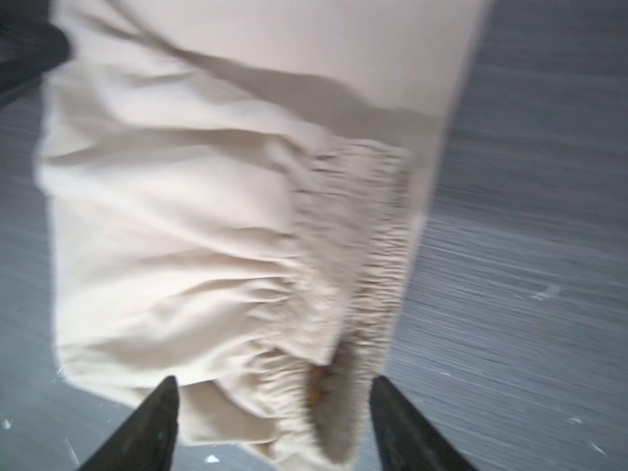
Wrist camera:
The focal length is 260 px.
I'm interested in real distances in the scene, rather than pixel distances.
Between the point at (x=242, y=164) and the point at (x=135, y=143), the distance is 0.072 meters.
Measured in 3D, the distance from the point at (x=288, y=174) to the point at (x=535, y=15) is 0.148 meters.
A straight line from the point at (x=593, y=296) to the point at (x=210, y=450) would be 0.285 meters long.
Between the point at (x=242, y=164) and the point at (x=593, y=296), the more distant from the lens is the point at (x=593, y=296).
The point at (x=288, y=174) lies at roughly 0.146 meters from the camera.
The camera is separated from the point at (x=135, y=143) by 0.149 meters.
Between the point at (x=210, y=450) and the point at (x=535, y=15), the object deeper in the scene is the point at (x=210, y=450).
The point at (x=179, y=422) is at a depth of 0.159 meters.
